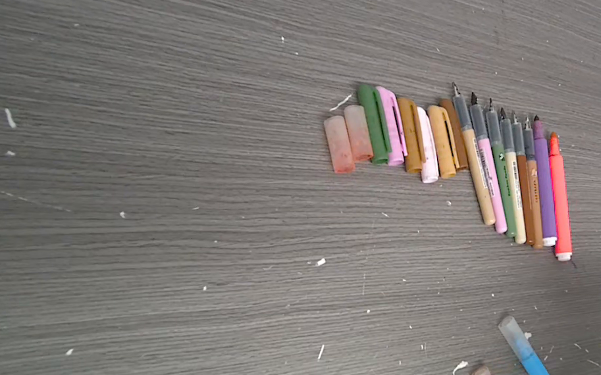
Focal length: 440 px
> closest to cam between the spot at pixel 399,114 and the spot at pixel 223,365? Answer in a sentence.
Of the spot at pixel 399,114 and the spot at pixel 223,365, the camera is closer to the spot at pixel 223,365.
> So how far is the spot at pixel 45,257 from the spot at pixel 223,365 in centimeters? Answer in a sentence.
The distance of the spot at pixel 45,257 from the spot at pixel 223,365 is about 10.4 cm.
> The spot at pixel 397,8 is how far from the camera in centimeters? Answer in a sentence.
The scene depth at the spot at pixel 397,8 is 39.9 cm.
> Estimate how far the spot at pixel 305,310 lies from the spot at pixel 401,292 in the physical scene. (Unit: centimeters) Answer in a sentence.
The distance from the spot at pixel 401,292 to the spot at pixel 305,310 is 7.4 cm.
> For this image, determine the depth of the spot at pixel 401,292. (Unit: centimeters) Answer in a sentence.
Seen from the camera, the spot at pixel 401,292 lies at a depth of 32.6 cm.
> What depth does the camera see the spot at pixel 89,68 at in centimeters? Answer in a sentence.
The spot at pixel 89,68 lies at roughly 32.1 cm from the camera.
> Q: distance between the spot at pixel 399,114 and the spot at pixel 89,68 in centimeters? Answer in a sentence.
A string stretched from the spot at pixel 399,114 to the spot at pixel 89,68 would measure 19.7 cm.
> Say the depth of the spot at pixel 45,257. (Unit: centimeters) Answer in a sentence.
The spot at pixel 45,257 lies at roughly 28.6 cm from the camera.
